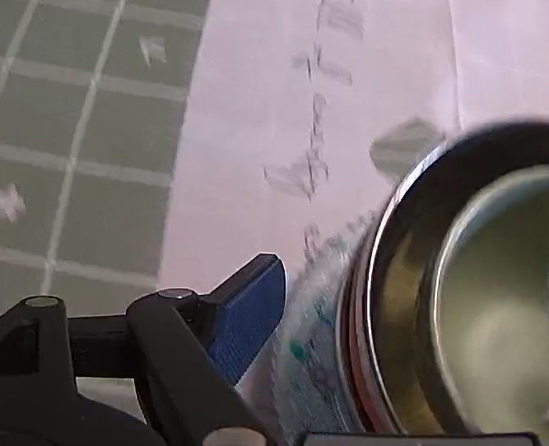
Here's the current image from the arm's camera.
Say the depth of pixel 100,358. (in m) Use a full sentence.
From the viewpoint of this photo, pixel 100,358 is 0.102 meters away.
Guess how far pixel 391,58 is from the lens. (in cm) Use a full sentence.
Relative to the camera, pixel 391,58 sits at a depth of 31.9 centimeters.
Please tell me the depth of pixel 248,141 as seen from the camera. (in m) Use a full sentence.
The distance from the camera to pixel 248,141 is 0.287 meters.
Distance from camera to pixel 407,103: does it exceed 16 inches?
Nope.
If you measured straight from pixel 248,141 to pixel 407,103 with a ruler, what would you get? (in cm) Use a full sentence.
The actual distance between pixel 248,141 and pixel 407,103 is close to 8.7 centimeters.
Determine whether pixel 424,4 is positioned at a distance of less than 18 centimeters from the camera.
Nope.
